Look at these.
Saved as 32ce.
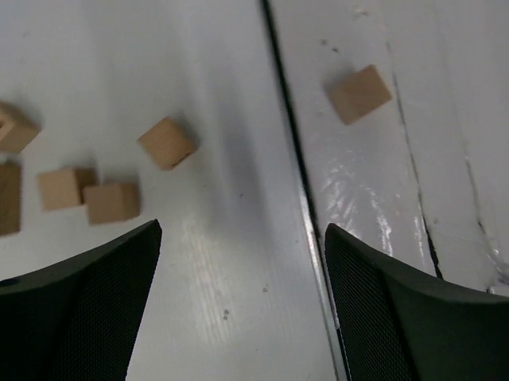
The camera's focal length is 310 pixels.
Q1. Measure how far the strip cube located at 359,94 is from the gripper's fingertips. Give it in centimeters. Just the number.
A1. 14.5

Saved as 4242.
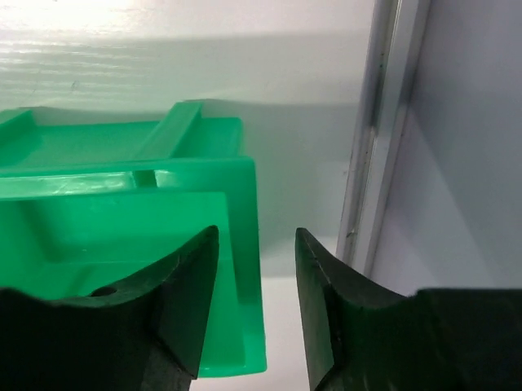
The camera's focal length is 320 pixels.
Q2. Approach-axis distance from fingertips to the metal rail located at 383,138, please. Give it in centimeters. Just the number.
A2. 7.0

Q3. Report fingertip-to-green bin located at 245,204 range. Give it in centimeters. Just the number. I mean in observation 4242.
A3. 4.5

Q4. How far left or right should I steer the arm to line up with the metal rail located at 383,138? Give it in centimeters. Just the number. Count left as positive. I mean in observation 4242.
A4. -7.6

